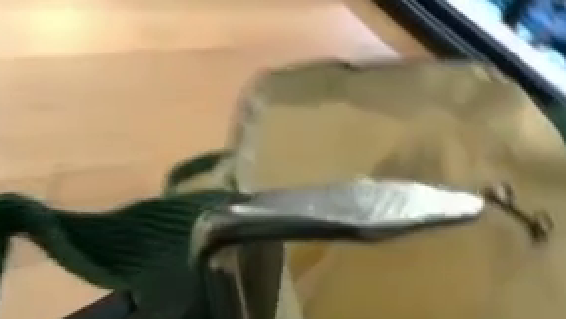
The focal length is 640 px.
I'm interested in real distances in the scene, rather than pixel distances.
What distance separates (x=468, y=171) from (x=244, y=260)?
11.9 cm

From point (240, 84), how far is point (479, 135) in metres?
0.25

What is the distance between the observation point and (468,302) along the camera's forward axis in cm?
18.3

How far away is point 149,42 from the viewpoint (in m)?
0.43

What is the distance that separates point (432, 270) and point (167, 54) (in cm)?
28.3

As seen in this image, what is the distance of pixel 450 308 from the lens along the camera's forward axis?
184mm

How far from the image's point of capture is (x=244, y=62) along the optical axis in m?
0.45

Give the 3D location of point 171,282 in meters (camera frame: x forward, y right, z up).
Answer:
(0.081, -0.013, -0.015)

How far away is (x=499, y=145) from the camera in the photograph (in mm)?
196

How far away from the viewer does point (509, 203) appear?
7.39 inches

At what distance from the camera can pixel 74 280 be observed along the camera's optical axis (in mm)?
274

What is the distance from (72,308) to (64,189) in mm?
66

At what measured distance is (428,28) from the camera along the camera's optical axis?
569mm

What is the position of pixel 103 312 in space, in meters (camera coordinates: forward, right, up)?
(0.075, -0.019, -0.017)

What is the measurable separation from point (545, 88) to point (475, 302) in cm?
41.0

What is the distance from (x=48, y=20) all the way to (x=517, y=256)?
1.080ft

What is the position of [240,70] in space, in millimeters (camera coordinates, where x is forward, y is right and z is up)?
(437, -27, 60)

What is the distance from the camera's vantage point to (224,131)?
379 mm
